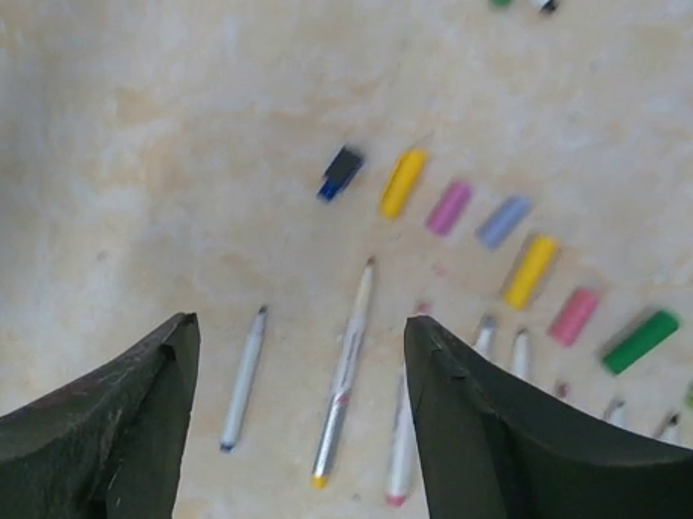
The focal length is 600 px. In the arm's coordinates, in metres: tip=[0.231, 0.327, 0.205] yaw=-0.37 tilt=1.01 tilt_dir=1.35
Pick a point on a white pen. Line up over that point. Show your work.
White pen: pixel (360, 306)
Spot straight below the gripper: (382, 323)
Error right in the picture ≈ -0.013 m
Error up in the picture ≈ 0.010 m
Picture right, in the arm's axes = (cos(yaw), sin(yaw)) = (cos(-0.37), sin(-0.37)) = (0.932, -0.362)
Picture up, in the arm's axes = (-sin(yaw), cos(yaw)) = (0.362, 0.932)
Move = error right × picture right + error up × picture up = -0.013 × (0.932, -0.362) + 0.010 × (0.362, 0.932) = (-0.008, 0.014) m
New position = tip + move = (0.231, 0.327) + (-0.008, 0.014) = (0.223, 0.341) m
Distance to move = √((-0.008)² + 0.014²) = 0.016 m
Lined up before the move (within 0.02 m)? 0.016 < 0.02, so yes
